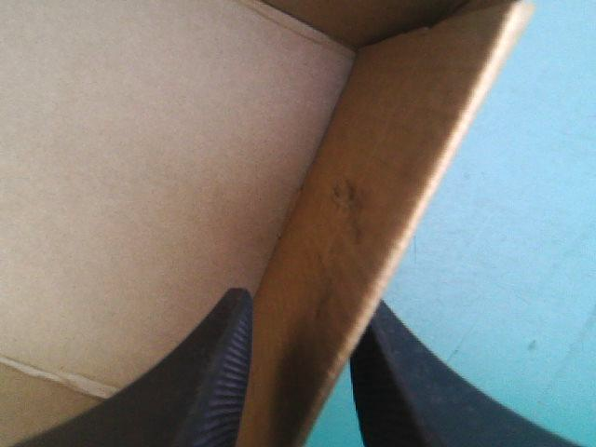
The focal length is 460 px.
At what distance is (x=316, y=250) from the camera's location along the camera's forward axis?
134 mm

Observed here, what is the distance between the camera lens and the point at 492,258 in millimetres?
206

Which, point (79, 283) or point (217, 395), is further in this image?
point (79, 283)

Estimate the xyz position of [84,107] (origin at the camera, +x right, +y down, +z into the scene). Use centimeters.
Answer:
(-7.8, -3.5, 17.1)

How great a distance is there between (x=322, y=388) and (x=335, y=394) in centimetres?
12.6

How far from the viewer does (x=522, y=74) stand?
191mm

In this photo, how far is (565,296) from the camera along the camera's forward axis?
0.700 feet

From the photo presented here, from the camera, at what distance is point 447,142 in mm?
82

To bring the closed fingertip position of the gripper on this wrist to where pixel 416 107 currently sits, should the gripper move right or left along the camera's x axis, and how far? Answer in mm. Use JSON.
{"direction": "right", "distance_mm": 25}

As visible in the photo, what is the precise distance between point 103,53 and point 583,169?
201 mm

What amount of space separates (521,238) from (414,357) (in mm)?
142

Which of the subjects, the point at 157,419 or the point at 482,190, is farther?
the point at 482,190

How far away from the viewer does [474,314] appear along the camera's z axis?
210 mm

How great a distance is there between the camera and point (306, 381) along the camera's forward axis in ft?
0.344

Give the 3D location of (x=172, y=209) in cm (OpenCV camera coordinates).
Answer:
(-4.9, 0.3, 18.3)

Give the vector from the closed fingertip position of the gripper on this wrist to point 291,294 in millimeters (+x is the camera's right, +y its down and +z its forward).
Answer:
(-3, -4, 19)

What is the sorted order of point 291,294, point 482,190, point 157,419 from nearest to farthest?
point 157,419 < point 291,294 < point 482,190

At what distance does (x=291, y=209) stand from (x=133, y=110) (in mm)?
71

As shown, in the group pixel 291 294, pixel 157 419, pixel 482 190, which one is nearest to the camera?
pixel 157 419

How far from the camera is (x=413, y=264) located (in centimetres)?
20.2

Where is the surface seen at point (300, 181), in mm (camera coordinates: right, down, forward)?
(1, -8, 185)

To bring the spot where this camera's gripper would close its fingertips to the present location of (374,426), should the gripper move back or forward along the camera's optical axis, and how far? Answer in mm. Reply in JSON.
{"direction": "back", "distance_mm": 29}

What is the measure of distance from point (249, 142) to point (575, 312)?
0.170m

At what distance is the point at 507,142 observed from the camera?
196 millimetres

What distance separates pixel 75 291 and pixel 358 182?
130mm

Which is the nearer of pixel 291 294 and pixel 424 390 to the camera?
pixel 424 390

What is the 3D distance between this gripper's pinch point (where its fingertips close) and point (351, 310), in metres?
0.031
